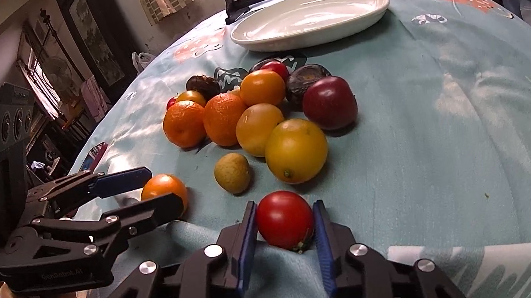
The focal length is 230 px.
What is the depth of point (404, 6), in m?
0.264
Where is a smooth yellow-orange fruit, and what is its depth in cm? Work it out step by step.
Position in the image: (260, 119)
Endpoints: (245, 150), (269, 104)
Span in pixels = √((269 - 245)² + (150 - 104)²) = 52 px
True span ≈ 3.7 cm
Depth = focal length × true span / span in pixels = 230 × 3.7 / 52 = 16.4 cm
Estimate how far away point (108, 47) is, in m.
1.152
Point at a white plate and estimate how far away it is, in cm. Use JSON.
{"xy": [311, 19], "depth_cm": 33.7}
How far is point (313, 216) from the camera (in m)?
0.112
